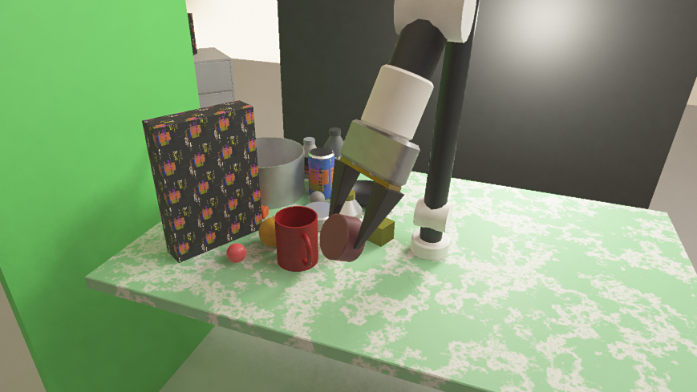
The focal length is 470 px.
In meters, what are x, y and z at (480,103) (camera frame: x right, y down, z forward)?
(0.389, -0.273, 1.398)

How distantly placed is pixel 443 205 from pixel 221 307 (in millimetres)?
469

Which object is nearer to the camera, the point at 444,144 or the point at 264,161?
the point at 444,144

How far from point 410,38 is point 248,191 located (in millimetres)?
640

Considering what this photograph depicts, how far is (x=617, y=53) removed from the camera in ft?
4.017

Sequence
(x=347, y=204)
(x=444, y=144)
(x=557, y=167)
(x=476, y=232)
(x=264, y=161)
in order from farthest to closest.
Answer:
(x=557, y=167) → (x=264, y=161) → (x=476, y=232) → (x=347, y=204) → (x=444, y=144)

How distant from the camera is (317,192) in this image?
1.168 m

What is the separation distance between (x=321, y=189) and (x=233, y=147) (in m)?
0.301

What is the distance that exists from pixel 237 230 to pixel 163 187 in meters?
0.201

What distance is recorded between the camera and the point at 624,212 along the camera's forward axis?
3.894 ft

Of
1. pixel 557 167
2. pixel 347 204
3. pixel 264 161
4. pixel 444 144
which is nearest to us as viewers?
pixel 444 144

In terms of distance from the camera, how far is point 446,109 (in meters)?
0.880

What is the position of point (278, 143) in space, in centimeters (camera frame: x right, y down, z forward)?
(-19.0, -14.2, 128.5)

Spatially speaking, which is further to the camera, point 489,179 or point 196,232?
point 489,179

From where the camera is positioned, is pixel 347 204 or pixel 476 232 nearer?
pixel 347 204

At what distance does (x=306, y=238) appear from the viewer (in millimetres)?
894

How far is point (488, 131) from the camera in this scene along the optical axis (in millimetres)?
1425

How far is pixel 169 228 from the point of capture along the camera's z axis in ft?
3.078

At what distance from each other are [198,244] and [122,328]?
0.597m

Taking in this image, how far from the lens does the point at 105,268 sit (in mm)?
945

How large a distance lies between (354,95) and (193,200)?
0.747 meters

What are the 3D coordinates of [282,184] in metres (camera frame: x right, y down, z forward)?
(-0.160, -0.027, 1.147)

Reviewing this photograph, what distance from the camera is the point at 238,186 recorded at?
996mm
